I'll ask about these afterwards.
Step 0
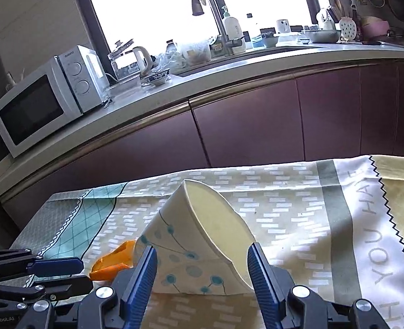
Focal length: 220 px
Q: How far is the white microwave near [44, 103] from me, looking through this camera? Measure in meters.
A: About 0.628 meters.
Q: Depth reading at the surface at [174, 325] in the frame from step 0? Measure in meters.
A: About 0.137 meters.
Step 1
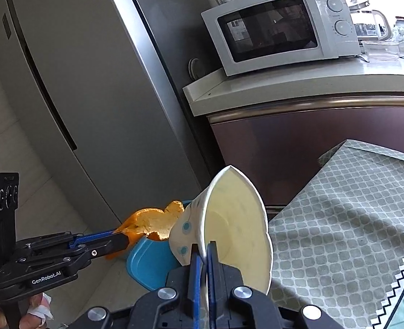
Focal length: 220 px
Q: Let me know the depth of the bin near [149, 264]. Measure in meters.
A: About 0.373 meters.
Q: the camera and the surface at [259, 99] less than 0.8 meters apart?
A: Yes.
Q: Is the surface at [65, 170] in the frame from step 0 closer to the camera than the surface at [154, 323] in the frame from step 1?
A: No.
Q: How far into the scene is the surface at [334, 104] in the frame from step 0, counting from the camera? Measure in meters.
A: About 0.691 meters.
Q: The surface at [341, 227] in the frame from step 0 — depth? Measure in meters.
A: About 0.161 meters.
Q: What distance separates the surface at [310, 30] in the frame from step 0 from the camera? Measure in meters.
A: About 0.985 meters.
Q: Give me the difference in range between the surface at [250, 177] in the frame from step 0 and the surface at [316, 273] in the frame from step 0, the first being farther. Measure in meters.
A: About 0.120 meters.
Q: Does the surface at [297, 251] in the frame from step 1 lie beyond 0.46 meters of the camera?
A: No.
